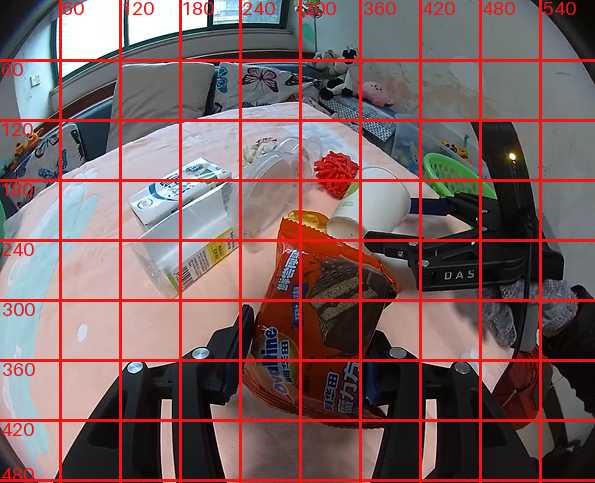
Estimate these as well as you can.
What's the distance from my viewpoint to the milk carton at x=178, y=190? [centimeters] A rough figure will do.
21 cm.
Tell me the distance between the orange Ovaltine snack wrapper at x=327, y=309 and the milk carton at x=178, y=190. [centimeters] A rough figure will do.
20 cm.
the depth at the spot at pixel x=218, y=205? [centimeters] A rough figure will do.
22 cm.
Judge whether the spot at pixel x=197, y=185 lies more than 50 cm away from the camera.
No.
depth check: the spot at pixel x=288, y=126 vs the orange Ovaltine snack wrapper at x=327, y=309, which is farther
The spot at pixel x=288, y=126.
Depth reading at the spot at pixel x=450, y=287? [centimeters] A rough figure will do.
12 cm.
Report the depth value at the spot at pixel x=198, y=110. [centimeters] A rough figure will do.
87 cm.
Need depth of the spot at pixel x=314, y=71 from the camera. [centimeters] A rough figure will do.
109 cm.
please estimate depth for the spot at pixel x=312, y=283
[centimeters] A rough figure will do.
10 cm.
